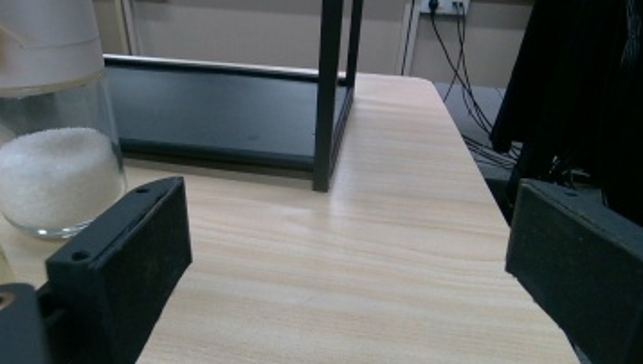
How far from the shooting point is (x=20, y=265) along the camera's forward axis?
0.180 meters

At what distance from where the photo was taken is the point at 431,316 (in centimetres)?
17.0

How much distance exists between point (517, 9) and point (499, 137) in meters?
0.509

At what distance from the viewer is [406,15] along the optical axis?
4.921 feet

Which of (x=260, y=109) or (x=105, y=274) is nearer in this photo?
(x=105, y=274)

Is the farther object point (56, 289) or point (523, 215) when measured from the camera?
point (523, 215)

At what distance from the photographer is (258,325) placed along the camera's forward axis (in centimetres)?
16.1

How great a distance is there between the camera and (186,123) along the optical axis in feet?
1.017

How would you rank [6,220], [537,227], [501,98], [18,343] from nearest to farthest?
[18,343] < [537,227] < [6,220] < [501,98]

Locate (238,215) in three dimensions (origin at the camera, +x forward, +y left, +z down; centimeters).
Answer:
(22.6, 4.8, 1.9)

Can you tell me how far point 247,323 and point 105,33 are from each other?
6.154 ft

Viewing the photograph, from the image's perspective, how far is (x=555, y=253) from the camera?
0.083m

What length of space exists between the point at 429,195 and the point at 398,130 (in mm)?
109

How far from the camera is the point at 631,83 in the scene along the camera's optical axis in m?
1.053

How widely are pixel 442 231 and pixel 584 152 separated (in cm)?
131.9

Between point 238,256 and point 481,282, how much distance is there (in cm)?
11.9

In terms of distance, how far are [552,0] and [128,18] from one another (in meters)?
1.568

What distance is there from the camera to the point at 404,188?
264 mm

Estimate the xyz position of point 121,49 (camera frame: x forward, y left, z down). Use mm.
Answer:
(1675, 883, -584)

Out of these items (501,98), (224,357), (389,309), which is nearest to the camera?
(224,357)

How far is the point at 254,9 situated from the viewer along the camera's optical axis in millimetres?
1548

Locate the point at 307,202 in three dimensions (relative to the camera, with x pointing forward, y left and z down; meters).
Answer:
(0.243, 0.009, 0.013)

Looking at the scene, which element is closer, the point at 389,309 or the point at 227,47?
the point at 389,309
